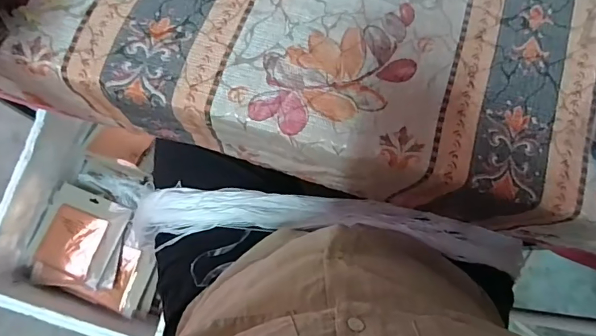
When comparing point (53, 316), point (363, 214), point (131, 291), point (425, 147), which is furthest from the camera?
point (131, 291)

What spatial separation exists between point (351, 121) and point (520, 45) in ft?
0.56

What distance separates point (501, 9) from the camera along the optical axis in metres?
0.40

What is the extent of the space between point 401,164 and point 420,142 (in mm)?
26

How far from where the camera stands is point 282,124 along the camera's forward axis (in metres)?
0.35

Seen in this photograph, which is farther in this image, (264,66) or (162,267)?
(162,267)

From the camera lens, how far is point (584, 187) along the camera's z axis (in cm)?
35.3

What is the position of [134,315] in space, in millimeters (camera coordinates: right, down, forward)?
(-318, 287, 837)

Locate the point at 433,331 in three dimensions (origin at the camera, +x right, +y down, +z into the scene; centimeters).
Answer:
(7.9, 9.6, 25.2)

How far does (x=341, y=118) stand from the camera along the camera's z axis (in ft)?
1.17

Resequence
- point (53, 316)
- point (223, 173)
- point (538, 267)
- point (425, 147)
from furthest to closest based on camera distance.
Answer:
point (538, 267)
point (53, 316)
point (223, 173)
point (425, 147)

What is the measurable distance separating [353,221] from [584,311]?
898mm

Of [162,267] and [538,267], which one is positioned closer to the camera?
[162,267]

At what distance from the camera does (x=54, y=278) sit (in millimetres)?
835

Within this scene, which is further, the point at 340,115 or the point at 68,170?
the point at 68,170

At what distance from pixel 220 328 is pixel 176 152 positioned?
333 millimetres

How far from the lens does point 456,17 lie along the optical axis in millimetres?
392

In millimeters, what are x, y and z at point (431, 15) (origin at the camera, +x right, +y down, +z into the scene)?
(122, -139, 391)

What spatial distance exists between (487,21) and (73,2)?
36.7cm

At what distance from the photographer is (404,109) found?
14.33 inches

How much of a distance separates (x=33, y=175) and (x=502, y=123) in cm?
81.8

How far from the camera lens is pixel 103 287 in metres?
0.83

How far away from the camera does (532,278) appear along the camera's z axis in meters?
1.07
